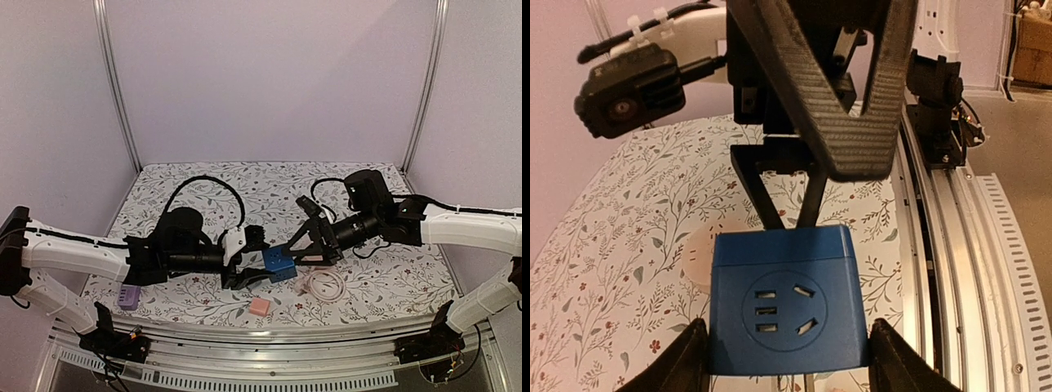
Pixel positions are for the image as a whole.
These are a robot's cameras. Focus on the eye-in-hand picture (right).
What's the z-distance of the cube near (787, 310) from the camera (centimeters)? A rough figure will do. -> About 9 centimeters from the camera.
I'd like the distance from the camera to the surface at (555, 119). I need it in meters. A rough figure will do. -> 0.49 meters or so.
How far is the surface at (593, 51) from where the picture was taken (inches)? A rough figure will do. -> 4 inches or so.
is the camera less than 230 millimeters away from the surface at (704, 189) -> No.
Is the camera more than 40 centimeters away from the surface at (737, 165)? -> No.
